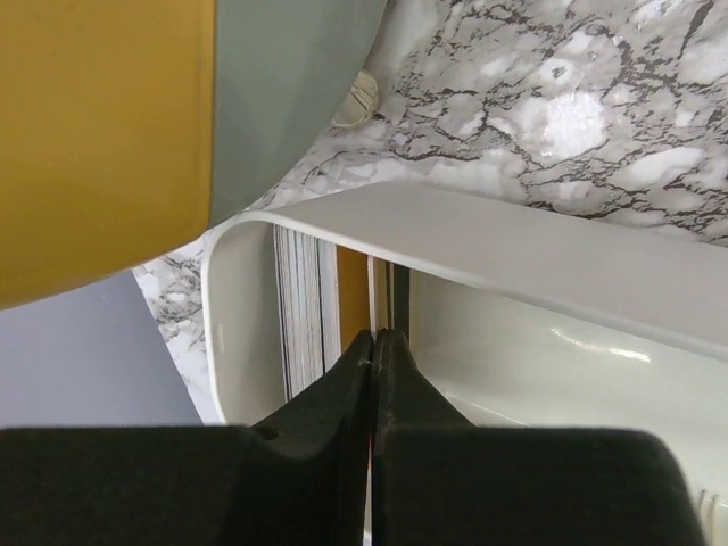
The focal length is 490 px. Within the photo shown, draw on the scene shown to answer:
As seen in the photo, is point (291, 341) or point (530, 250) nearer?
point (530, 250)

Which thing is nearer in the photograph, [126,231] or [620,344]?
[126,231]

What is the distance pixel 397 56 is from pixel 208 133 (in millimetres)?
100

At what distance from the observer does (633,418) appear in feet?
0.571

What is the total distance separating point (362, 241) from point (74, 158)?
0.221 feet

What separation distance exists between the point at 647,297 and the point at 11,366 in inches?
13.79

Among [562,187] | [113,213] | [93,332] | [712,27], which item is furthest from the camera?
[93,332]

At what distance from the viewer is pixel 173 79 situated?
0.106 m

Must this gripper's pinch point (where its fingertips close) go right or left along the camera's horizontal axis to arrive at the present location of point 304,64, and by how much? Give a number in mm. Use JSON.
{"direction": "left", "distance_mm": 20}

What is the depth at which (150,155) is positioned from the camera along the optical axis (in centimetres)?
10.9

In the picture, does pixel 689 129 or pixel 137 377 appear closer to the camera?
pixel 689 129

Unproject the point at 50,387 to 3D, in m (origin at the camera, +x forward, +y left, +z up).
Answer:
(0.326, 0.199, -0.073)

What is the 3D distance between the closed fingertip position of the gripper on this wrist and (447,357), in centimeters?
7.3

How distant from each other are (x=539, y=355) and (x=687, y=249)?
0.068 m

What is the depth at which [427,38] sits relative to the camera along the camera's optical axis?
18.1 centimetres

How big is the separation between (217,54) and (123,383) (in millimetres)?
308

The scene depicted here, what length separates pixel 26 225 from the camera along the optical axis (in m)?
0.095

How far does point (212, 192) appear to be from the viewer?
0.416 feet

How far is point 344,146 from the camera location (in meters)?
0.216

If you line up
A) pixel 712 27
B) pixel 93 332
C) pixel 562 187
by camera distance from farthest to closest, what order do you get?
pixel 93 332, pixel 562 187, pixel 712 27

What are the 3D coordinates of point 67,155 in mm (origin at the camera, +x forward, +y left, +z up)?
(95, 55, 22)

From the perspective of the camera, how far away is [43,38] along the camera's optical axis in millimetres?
85

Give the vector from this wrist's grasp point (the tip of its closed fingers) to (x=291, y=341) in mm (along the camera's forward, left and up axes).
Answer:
(39, 31, -6)

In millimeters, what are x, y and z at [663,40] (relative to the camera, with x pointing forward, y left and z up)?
(140, -90, 70)

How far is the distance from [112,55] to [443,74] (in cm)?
12.0

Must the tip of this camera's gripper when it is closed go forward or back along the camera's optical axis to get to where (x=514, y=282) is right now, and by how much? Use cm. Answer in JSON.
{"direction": "back", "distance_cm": 3.5}

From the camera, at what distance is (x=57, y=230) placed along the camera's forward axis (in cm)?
9.9
